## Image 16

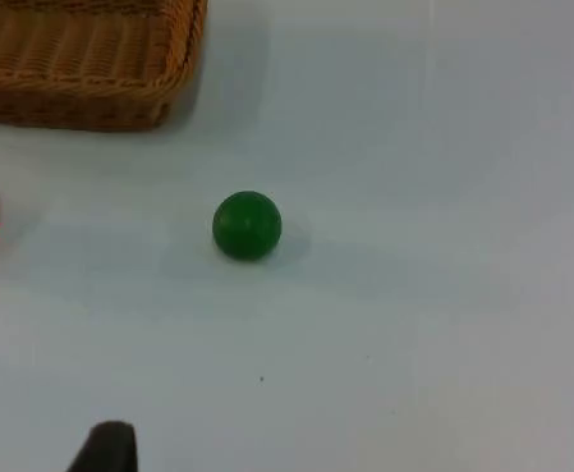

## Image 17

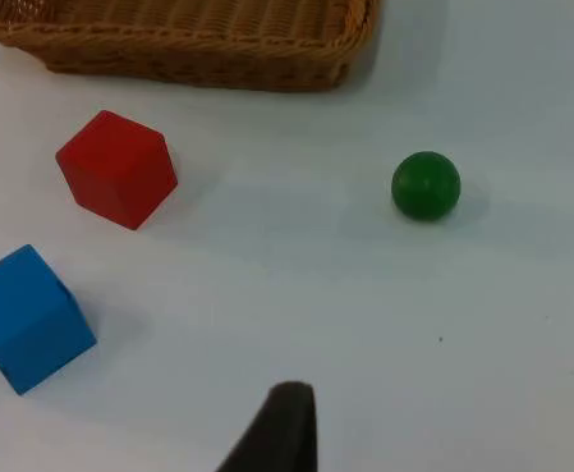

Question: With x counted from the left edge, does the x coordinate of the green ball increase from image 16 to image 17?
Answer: yes

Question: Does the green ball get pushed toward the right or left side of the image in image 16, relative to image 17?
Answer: left

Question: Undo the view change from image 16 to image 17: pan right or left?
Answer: right

